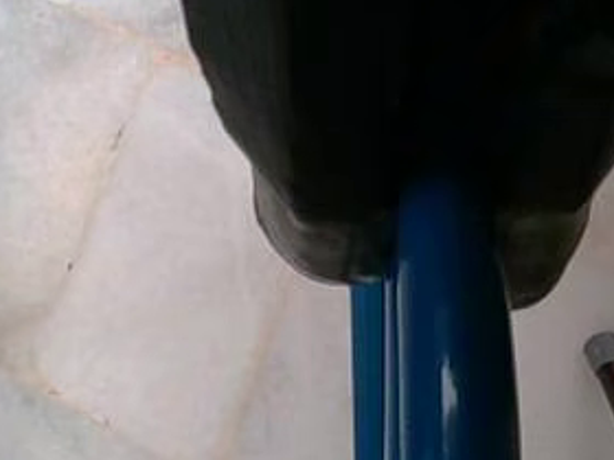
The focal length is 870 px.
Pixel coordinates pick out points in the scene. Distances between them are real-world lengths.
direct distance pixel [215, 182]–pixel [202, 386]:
13.9 centimeters.
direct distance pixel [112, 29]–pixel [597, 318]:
38.6 centimeters.
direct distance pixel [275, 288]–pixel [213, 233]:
5.7 centimeters.
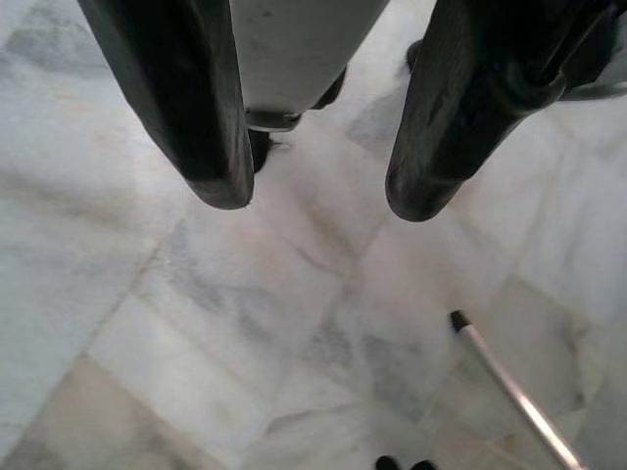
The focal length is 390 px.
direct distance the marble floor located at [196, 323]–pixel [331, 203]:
28.6 centimeters.
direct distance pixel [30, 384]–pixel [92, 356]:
8.9 centimeters.
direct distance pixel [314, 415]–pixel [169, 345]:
26.6 centimeters.
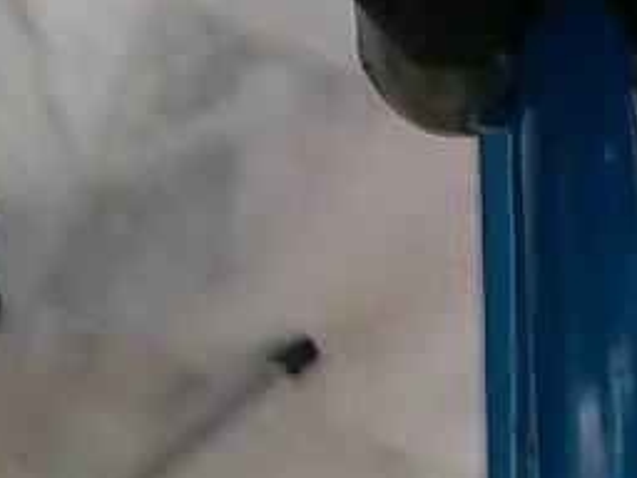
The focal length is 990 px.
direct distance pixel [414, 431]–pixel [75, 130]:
35.1 centimeters.
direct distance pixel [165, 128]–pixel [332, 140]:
12.2 centimeters.
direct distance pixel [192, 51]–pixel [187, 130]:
5.9 centimeters.
